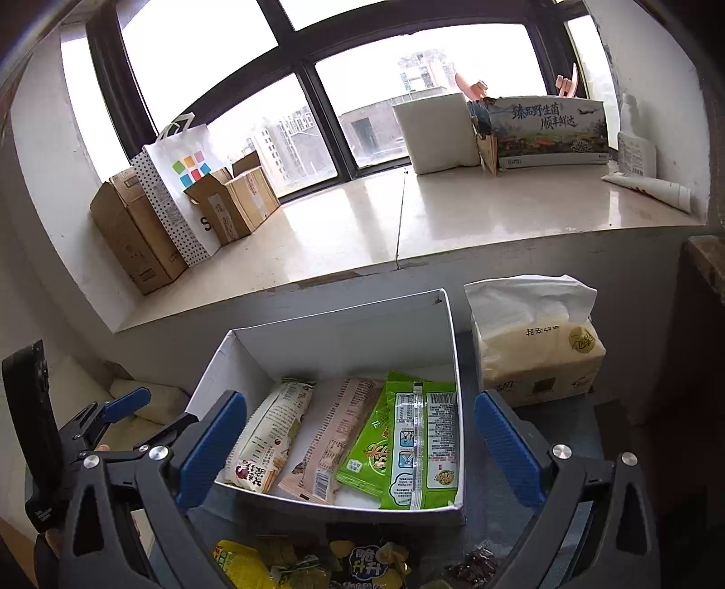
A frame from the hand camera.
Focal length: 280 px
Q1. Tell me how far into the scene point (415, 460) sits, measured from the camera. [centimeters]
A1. 24.1

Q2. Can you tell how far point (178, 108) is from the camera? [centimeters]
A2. 67.7

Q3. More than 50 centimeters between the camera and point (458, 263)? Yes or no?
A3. No.

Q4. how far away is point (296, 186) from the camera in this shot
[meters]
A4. 0.864

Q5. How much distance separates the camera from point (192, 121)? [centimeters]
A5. 68.9

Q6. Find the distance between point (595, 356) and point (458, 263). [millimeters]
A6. 190

